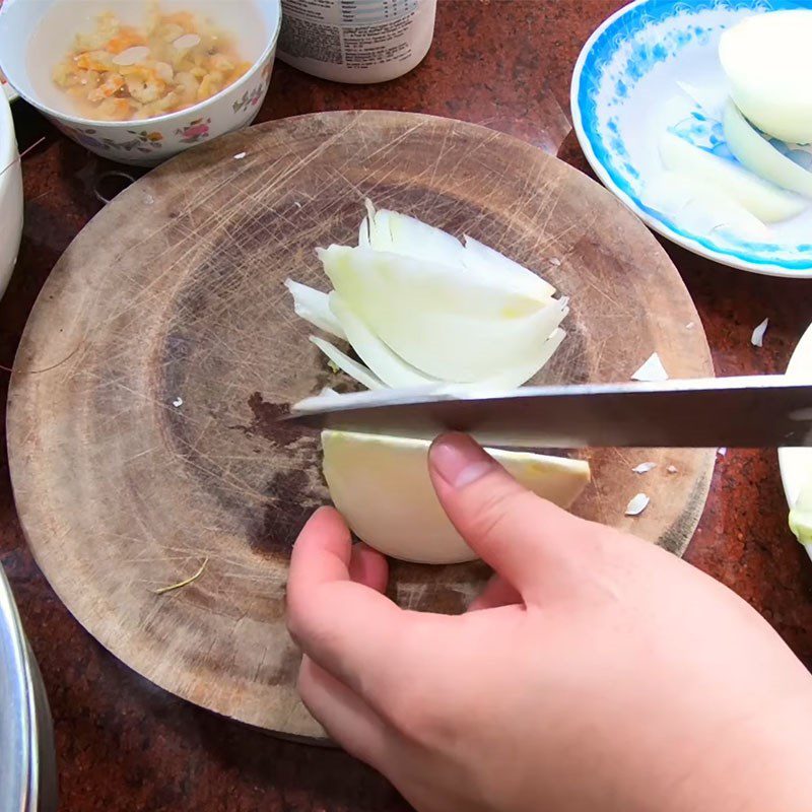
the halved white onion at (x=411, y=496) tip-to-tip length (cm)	8
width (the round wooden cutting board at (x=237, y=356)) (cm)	25
